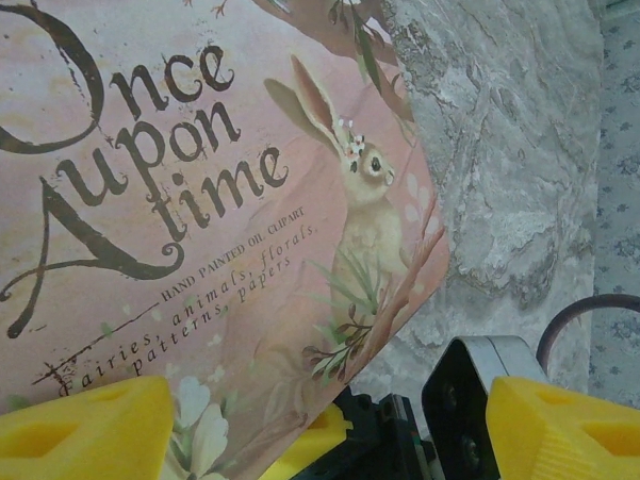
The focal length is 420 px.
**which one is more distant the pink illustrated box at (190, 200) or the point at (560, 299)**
The point at (560, 299) is further.

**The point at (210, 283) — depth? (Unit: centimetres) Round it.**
Close to 10 centimetres.

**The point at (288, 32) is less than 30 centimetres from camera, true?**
yes

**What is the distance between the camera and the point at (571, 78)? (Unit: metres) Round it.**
0.48 metres, roughly.

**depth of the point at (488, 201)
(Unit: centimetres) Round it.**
Its depth is about 36 centimetres.

